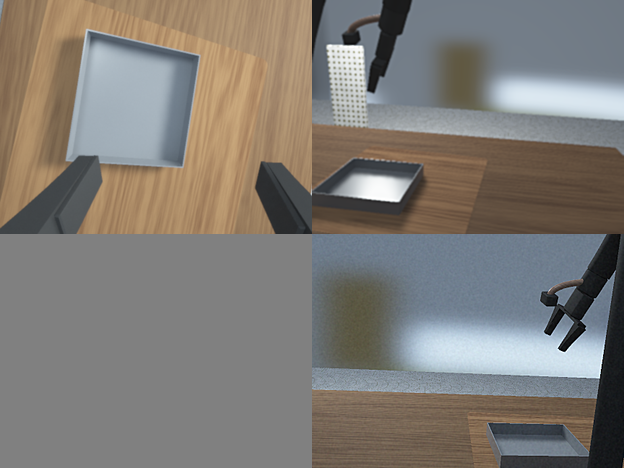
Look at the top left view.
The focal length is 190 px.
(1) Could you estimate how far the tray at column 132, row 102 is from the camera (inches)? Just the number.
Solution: 13.8
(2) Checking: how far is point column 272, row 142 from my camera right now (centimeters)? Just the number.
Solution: 41.8
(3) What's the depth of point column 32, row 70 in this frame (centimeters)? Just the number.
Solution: 32.2
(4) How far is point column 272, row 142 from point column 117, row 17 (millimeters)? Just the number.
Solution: 419
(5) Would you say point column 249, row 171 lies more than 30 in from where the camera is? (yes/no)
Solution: No
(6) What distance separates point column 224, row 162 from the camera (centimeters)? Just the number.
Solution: 40.2
